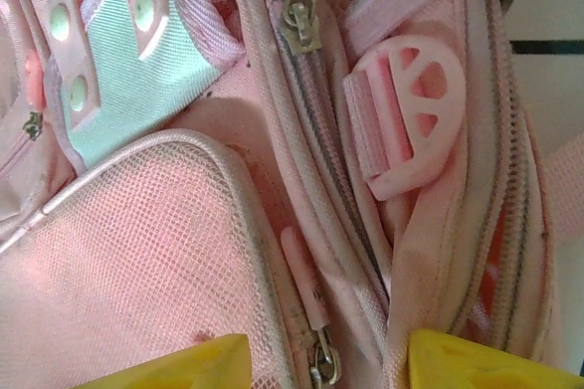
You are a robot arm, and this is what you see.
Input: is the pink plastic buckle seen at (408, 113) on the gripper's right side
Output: yes
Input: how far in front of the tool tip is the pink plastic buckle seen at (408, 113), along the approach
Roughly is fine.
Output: around 1 in
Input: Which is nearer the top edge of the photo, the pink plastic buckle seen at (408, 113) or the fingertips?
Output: the pink plastic buckle seen at (408, 113)
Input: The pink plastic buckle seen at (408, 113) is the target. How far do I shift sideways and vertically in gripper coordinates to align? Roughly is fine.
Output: 1 in to the right; 2 in up
